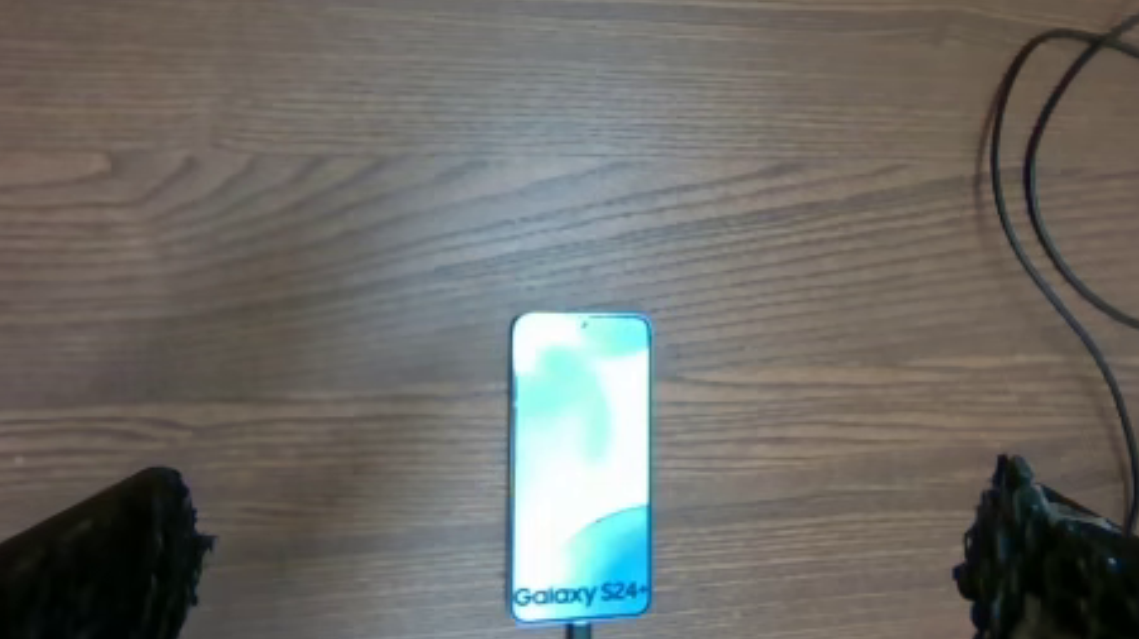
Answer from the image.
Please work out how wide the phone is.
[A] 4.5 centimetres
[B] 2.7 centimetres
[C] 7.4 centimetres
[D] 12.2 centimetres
C
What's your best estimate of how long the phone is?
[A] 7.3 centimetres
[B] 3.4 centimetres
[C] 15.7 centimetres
C
